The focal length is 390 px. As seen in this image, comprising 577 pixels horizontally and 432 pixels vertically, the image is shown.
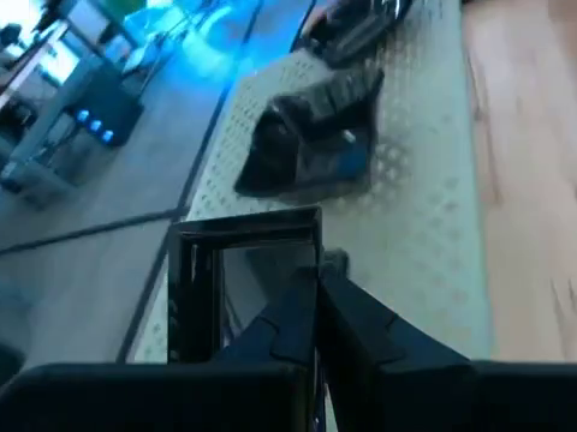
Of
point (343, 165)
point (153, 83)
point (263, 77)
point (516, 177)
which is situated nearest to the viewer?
point (343, 165)

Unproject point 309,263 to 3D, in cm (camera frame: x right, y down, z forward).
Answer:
(0.6, 1.4, 11.2)

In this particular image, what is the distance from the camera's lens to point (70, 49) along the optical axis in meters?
3.374

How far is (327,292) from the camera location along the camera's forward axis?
3.45 inches

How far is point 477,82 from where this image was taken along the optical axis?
0.418 metres

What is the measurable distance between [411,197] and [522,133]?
214 millimetres

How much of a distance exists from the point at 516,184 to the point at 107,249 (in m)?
2.457

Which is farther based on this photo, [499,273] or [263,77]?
[263,77]

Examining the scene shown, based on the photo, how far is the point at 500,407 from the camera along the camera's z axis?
0.119 ft

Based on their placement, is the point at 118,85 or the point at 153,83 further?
the point at 153,83

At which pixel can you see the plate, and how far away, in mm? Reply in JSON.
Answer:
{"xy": [243, 276], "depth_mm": 119}

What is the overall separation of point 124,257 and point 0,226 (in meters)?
2.435

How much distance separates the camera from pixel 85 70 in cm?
312.1

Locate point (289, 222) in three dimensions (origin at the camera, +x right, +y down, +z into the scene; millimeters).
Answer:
(0, 2, 109)

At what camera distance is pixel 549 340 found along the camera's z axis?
258mm

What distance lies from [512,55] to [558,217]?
0.206 meters

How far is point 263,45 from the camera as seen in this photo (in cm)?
281.6

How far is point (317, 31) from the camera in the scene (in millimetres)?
311
